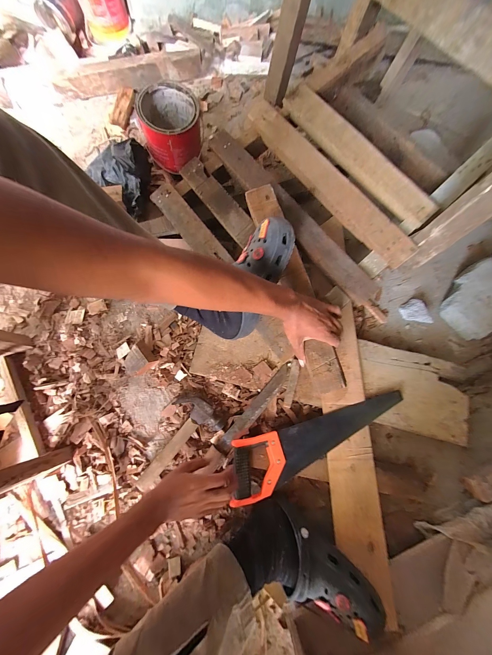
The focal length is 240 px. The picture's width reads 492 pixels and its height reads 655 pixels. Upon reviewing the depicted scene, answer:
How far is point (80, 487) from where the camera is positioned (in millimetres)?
516

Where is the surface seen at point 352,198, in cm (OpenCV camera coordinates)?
(22.9, -27.8, 51.1)

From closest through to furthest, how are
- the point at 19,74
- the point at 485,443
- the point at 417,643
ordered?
the point at 417,643 → the point at 485,443 → the point at 19,74

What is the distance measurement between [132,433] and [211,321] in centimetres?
33.9

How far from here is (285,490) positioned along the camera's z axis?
20.88 inches

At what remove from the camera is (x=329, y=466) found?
51.0 cm

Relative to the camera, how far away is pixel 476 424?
581 mm

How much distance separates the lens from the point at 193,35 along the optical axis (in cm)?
84.1

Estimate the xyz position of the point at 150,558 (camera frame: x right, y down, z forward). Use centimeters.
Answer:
(-19.8, 48.0, 49.2)

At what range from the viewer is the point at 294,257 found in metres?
0.484

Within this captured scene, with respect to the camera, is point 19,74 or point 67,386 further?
point 19,74

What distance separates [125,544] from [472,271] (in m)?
0.947

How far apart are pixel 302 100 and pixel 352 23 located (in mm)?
194

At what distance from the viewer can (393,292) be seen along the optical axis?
2.198ft

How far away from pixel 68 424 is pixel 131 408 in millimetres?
140

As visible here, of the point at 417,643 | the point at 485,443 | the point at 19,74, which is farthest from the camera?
the point at 19,74

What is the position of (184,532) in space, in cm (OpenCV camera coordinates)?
(-13.2, 44.2, 51.0)

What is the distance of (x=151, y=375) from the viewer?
23.25 inches

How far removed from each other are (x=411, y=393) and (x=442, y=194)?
1.478ft

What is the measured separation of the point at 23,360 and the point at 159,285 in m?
0.567

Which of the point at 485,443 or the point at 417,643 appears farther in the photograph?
the point at 485,443

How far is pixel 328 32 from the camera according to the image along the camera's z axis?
830mm
